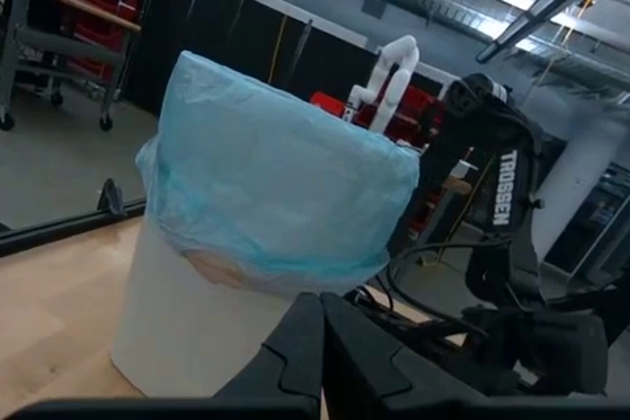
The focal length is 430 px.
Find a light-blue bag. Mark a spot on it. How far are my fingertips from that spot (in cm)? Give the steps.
Where the fingertips would meet: pixel (324, 314), depth ≈ 11.0 cm
Light-blue bag: pixel (280, 188), depth ≈ 27.9 cm
Forward = object depth - fingertip depth = 27.9 - 11.0 = 16.9 cm
Right of the fingertips ≈ -1.3 cm
Down from the fingertips ≈ -5.3 cm
Distance = √(forward² + right² + down²) = √(16.9² + (-1.3)² + (-5.3)²) = 17.8 cm
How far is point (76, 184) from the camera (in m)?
2.667
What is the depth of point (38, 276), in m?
0.472
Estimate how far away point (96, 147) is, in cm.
341.2
